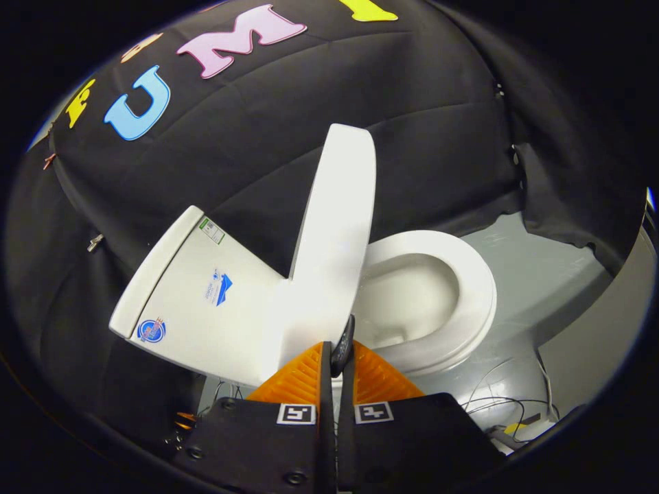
Work out which of the seat at [471, 288] and pixel [413, 116] is closer to the camera.
Options: the seat at [471, 288] | pixel [413, 116]
-> the seat at [471, 288]
What is the Euclidean distance between the seat at [471, 288] and pixel [191, 110]?
Options: 43.9 cm | 89.7 cm
-> 89.7 cm
Give the depth of pixel [445, 208] relative to the camera.
Options: 82.1 cm | 144.2 cm
-> 82.1 cm
